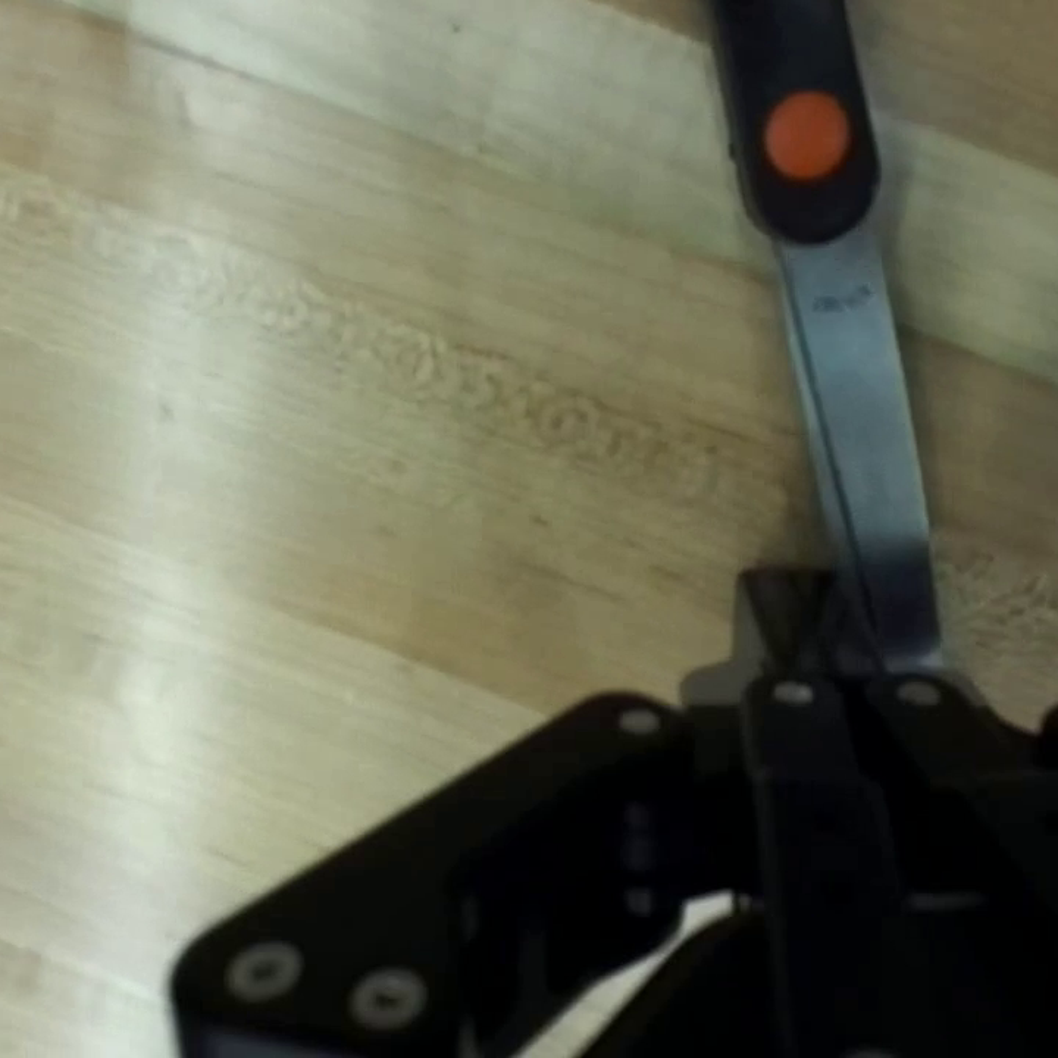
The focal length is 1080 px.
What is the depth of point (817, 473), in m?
0.17
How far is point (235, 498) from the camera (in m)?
0.18
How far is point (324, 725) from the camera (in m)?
0.19
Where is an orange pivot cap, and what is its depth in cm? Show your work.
Position in the image: (805, 134)
Edge pixels: (808, 91), (808, 181)
Apparent size = 181 − 91 = 90 px
Physical size ≈ 1.1 cm
Depth = focal length × physical size / apparent size = 1080 × 1.1 / 90 = 13.2 cm
